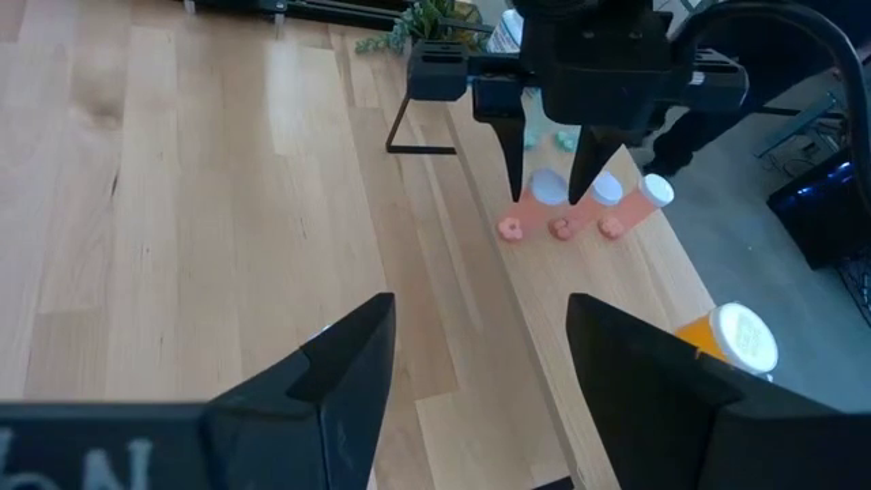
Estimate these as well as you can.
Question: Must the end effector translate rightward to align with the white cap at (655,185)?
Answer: yes

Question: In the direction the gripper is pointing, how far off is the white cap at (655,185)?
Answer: 23.4 cm

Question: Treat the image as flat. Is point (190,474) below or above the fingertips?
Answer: below

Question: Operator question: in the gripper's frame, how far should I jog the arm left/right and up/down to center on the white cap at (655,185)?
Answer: 16.0 cm to the right; 2.4 cm down

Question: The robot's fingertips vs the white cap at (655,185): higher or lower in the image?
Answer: lower

